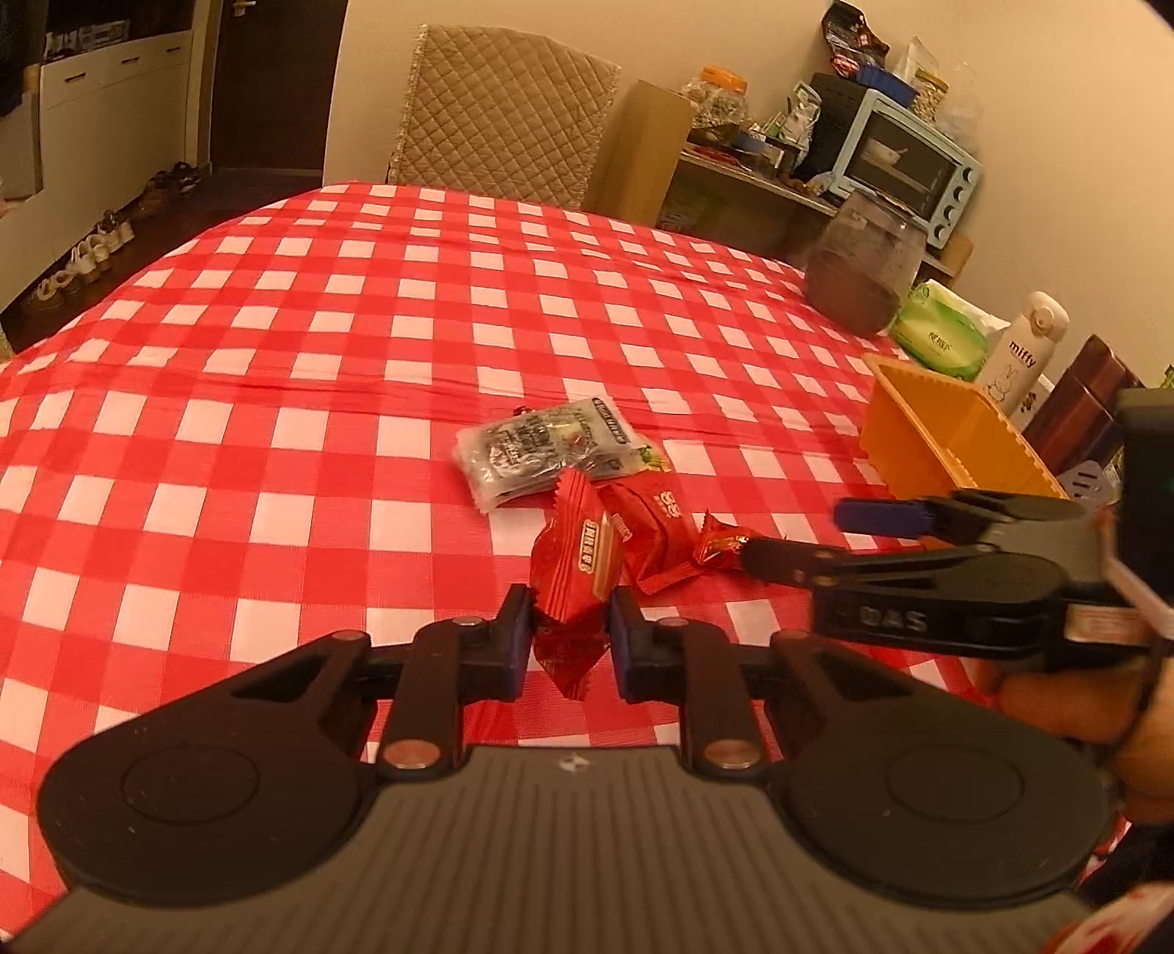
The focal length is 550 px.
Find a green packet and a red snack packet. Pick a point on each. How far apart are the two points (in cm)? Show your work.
Green packet: pixel (935, 336), depth ≈ 59.4 cm
Red snack packet: pixel (658, 534), depth ≈ 24.5 cm
Difference in the image plane ≈ 48.4 cm
Depth difference = 59.4 − 24.5 = 34.9 cm
Distance = √(difference in the image plane² + depth difference²) = √(48.4² + 34.9²) = 59.7 cm
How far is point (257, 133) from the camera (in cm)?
216.9
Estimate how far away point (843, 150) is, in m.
1.00
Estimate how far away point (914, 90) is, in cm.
85.8
